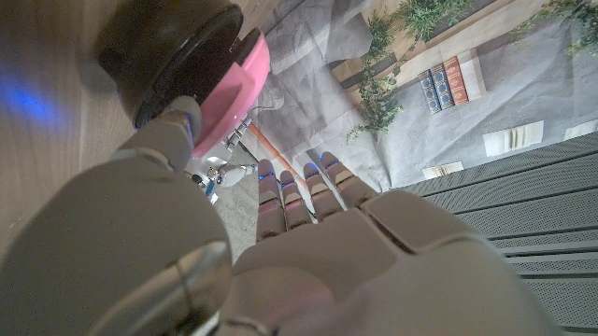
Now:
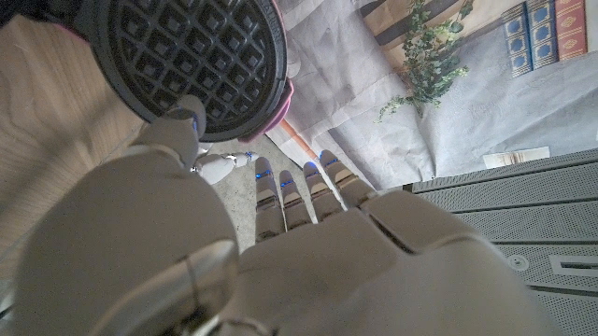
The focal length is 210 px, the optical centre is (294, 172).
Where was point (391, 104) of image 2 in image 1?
[354, 130]
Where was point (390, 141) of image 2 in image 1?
[355, 159]
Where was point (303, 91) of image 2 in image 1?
[286, 119]
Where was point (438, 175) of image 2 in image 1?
[393, 185]
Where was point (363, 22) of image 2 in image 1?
[331, 73]
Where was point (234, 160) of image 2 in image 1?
[244, 169]
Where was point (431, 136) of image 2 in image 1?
[384, 155]
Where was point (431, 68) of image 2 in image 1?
[379, 106]
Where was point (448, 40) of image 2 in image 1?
[387, 89]
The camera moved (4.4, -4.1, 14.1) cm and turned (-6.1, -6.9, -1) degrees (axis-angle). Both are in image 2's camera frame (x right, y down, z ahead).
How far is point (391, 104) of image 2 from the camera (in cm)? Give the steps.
Same point in image 1: (354, 130)
Lens distortion: small
Corrected for the turn = (354, 130) rotated by (6.1, 6.9, 1) degrees = (386, 105)
Disparity in x = 386 - 391 = -5 px, too small to triangulate
Depth by eye ≈ 66.1 cm
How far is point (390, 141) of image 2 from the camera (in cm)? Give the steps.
Same point in image 1: (355, 159)
Lens distortion: small
Corrected for the turn = (355, 159) rotated by (6.1, 6.9, 1) degrees = (385, 137)
Disparity in x = 385 - 390 = -5 px, too small to triangulate
Depth by eye ≈ 75.6 cm
